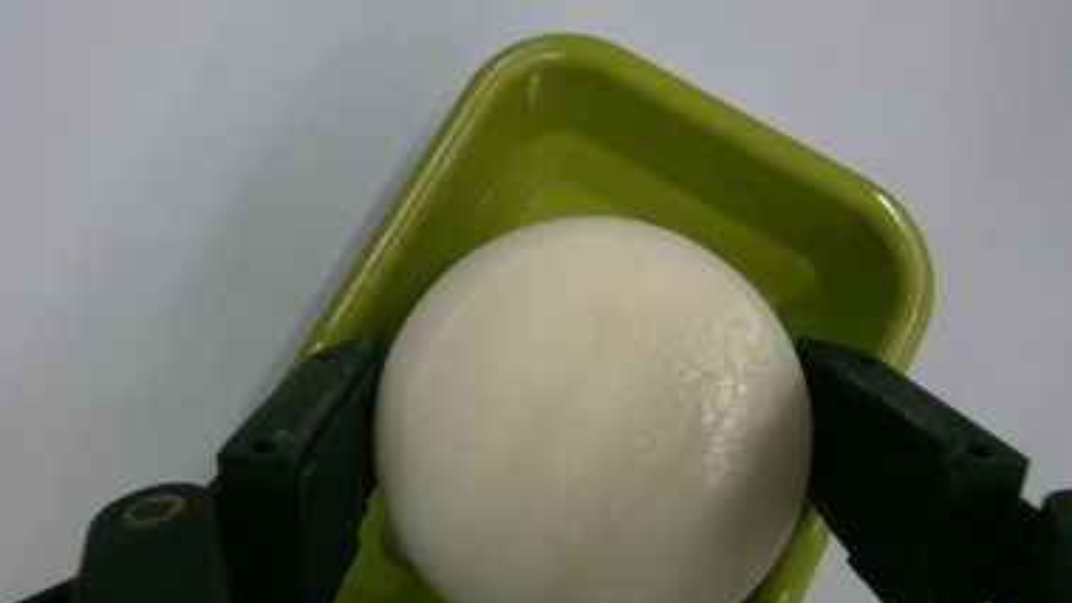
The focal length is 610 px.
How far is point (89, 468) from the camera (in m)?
0.131
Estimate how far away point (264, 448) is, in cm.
6.8
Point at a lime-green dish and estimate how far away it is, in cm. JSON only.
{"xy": [578, 134], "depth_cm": 13.3}
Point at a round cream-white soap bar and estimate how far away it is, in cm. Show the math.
Pixel: (592, 443)
Edges: (377, 438), (810, 438)
Span in the image = 810 - 377 = 433 px
Actual span ≈ 5.9 cm
Depth = focal length · actual span / span in the image = 610 · 5.9 / 433 = 8.3 cm
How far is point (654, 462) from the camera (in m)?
0.079
